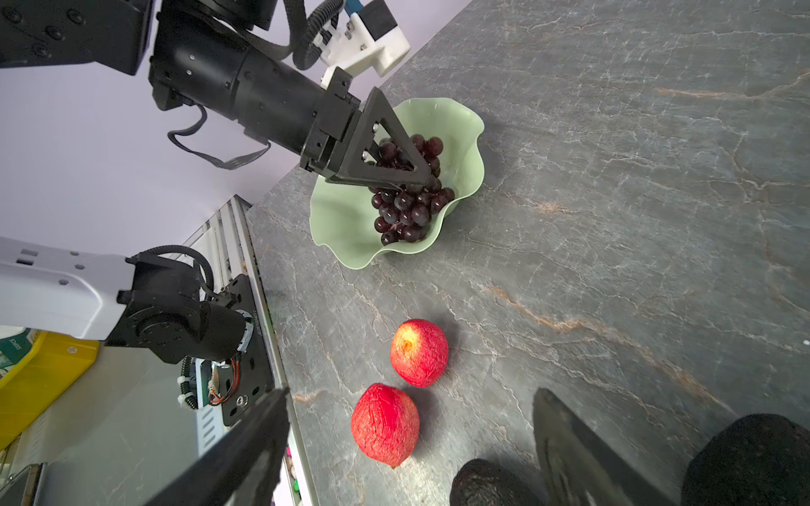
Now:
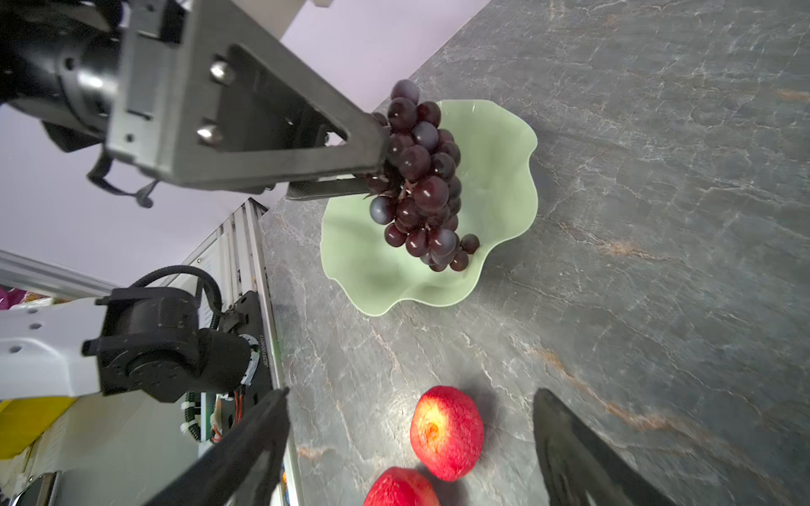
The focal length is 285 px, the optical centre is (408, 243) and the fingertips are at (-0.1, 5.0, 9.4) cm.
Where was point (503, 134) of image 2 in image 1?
[458, 123]
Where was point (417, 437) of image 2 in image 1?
[395, 352]
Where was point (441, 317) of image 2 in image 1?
[414, 274]
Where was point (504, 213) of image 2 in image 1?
[459, 182]
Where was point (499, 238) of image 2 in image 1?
[456, 200]
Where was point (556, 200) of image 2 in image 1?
[503, 175]
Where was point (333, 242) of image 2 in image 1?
[321, 220]
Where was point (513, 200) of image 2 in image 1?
[465, 173]
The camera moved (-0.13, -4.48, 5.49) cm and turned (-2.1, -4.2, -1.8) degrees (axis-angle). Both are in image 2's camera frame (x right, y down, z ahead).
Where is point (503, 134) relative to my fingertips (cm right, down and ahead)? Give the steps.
Same point in image 1: (458, 123)
Lens distortion: small, but non-square pixels can throw off triangulation
Depth by eye ≈ 25.6 cm
Right of the camera ≈ 8.6 cm
Down from the camera ≈ -9.2 cm
From the fingertips = (right, down, depth) - fingertips = (8.6, -9.2, 25.6) - (-0.1, 5.0, 9.4) = (8.7, -14.2, 16.2) cm
Between the fingers? no
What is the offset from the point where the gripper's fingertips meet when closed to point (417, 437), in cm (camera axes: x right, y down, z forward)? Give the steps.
Same point in image 1: (395, 352)
Lens distortion: small
Without the rotation = (395, 352) rotated by (2.1, 4.2, 1.8) degrees = (413, 340)
Parallax in y = 340 - 437 = -97 px
Pixels from centre = 340 - 243 = 97 px
Depth = (focal length * move down - pixels from centre * move ahead) / parallax = (285 * (-4.48) - 97 * 5.49) / (-97) = (-1276.8 - 532.53) / (-97) = -1809.33 / (-97) = 18.7 cm
Right of the camera ≈ 0.6 cm
Down from the camera ≈ 11.9 cm
From the fingertips = (right, down, depth) - fingertips = (0.6, 11.9, 18.7) - (-0.1, 5.0, 9.4) = (0.7, 6.9, 9.3) cm
Between the fingers? no
